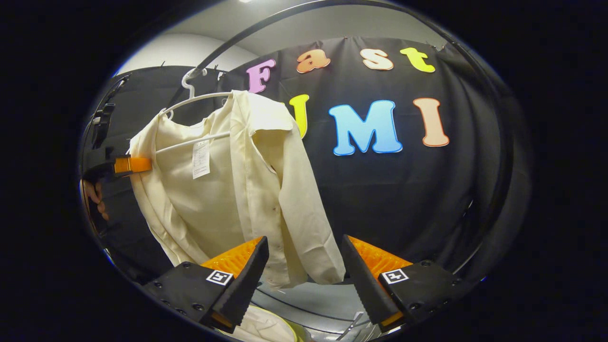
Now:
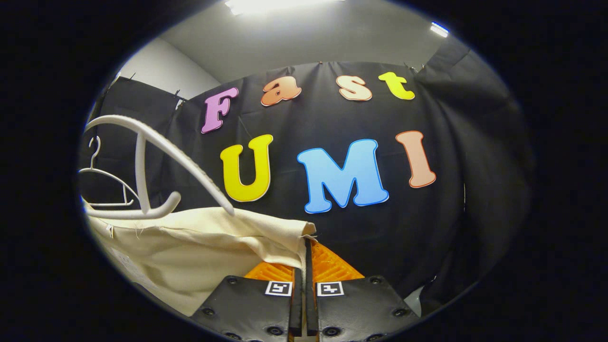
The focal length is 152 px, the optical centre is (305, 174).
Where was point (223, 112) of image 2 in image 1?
[265, 78]
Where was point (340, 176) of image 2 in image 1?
[363, 127]
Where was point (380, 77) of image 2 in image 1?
[401, 51]
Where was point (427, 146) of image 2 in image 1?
[443, 113]
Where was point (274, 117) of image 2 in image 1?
[309, 81]
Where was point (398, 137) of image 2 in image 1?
[415, 101]
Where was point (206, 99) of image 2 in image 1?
[247, 70]
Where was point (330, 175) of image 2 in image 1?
[355, 125]
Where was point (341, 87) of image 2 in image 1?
[364, 58]
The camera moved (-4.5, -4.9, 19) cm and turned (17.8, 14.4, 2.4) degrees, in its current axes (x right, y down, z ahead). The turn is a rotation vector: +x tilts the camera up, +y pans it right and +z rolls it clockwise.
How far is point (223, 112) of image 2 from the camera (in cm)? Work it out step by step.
In image 1: (265, 78)
Lens distortion: too large to triangulate
Depth ≈ 71.5 cm
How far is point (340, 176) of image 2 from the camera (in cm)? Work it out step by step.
In image 1: (363, 127)
Lens distortion: too large to triangulate
Depth ≈ 59.1 cm
